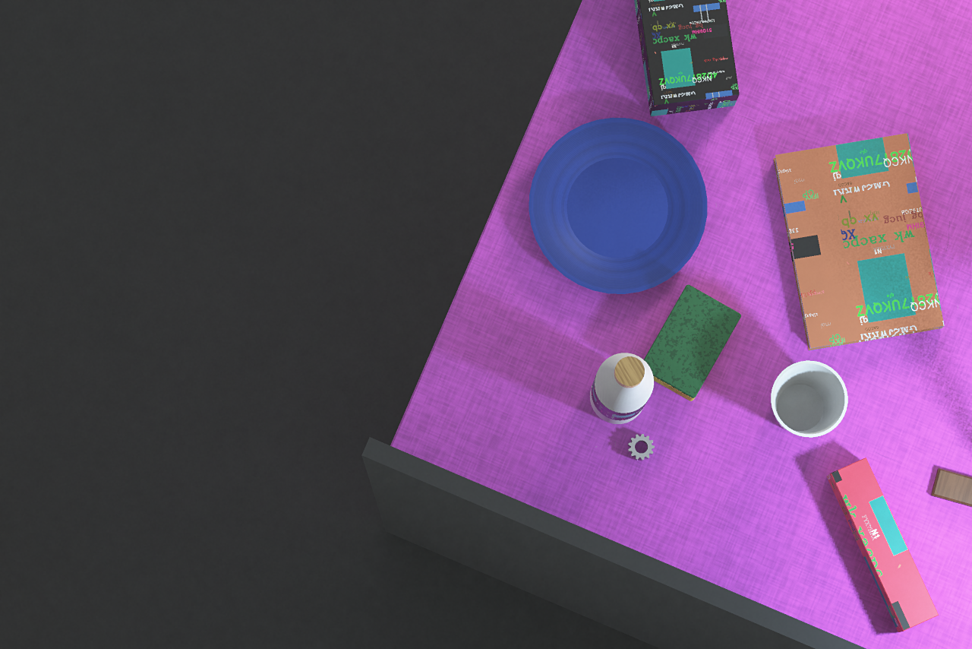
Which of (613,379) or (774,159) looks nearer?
(613,379)

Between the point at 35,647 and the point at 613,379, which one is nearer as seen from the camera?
the point at 613,379

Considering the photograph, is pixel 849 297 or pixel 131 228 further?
pixel 131 228

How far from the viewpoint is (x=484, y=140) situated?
4.342m

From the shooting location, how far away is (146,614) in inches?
167.38

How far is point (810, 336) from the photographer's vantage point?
3357 millimetres

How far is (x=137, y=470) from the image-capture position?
4277 millimetres

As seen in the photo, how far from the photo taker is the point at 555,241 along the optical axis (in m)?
3.376

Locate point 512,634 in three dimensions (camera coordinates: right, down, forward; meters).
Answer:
(0.037, 0.420, 4.253)

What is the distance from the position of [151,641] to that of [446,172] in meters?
0.757

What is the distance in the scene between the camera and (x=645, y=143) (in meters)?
3.391

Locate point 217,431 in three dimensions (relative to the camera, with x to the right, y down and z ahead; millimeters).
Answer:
(-367, 146, 4285)

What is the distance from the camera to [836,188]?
337.9 cm

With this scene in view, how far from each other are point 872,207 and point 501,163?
1.044 m

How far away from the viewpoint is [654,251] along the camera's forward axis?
3381mm

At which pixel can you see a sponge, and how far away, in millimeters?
(690, 342), 3338 millimeters

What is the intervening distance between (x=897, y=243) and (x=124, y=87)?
1.378m

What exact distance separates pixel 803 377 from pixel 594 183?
30.9cm

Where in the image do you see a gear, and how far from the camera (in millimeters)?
(645, 441), 3348 millimeters
